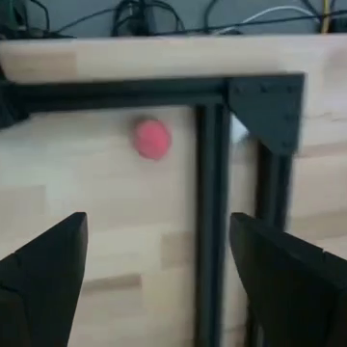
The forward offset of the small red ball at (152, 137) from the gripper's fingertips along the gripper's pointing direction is 118 mm.
